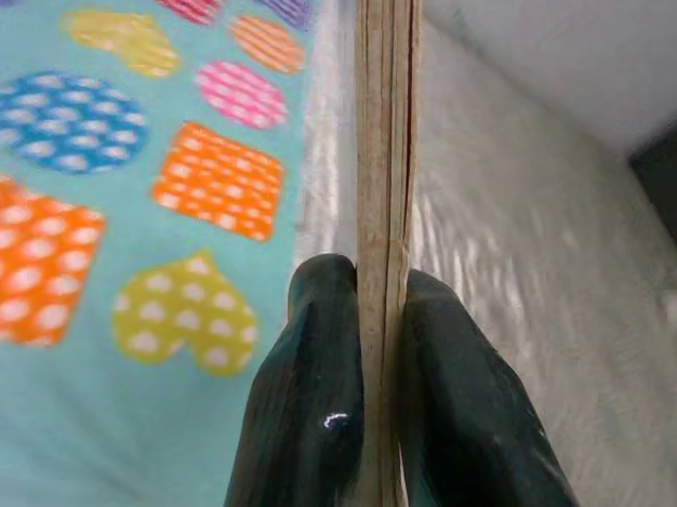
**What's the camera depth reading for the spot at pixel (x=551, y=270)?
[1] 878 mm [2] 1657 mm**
1

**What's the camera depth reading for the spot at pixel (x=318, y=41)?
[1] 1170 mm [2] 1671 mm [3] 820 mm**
3

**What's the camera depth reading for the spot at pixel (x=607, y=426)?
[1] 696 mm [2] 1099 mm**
1

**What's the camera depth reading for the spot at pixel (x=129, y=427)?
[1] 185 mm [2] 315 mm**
2

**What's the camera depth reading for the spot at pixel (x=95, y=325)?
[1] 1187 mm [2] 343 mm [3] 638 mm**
2

